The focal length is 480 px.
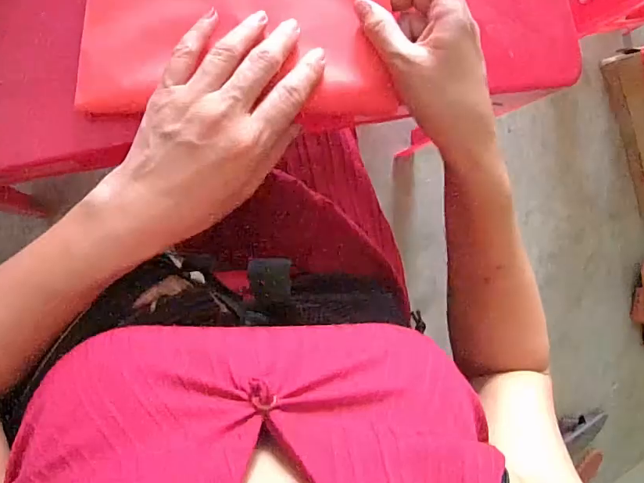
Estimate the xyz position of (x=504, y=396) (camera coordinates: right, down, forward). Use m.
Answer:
(0.139, 0.117, 0.332)

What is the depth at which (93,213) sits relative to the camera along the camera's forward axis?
253mm

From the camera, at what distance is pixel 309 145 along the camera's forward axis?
46.6 cm

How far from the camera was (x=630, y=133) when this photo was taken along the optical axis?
97.6 centimetres

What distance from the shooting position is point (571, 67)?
1.260 ft

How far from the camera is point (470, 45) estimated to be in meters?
0.27

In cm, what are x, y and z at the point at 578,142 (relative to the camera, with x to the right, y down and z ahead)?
(60.3, -21.7, 99.3)

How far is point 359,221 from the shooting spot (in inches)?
18.61

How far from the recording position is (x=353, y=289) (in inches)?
17.63

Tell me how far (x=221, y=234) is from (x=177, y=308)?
98 mm

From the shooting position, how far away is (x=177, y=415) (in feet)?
0.66

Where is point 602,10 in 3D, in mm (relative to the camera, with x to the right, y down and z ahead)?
(613, -473, 812)

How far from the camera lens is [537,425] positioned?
0.31 meters
